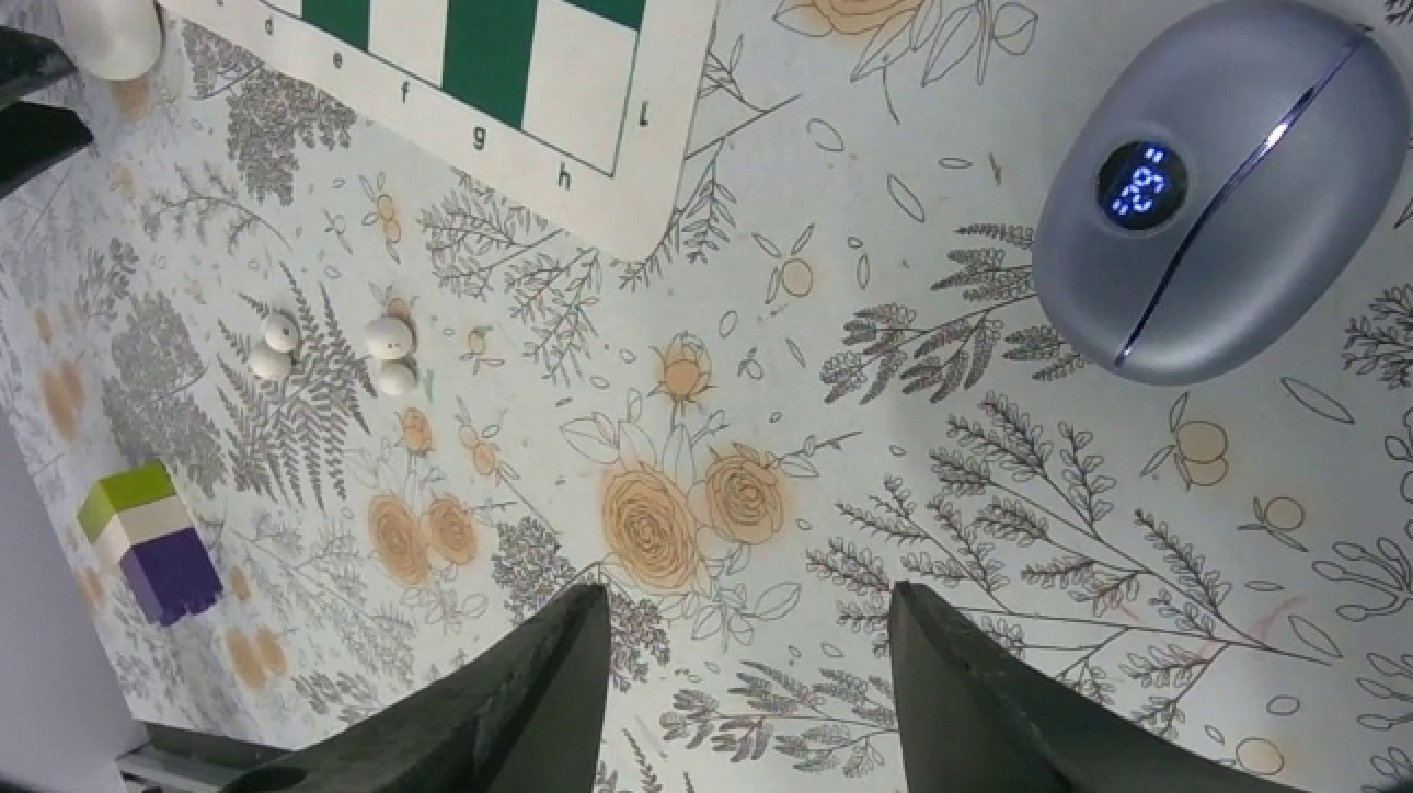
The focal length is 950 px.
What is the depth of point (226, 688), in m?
0.56
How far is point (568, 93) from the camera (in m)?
0.26
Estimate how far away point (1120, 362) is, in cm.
16.7
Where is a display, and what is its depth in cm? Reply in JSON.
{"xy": [1146, 174], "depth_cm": 15.3}
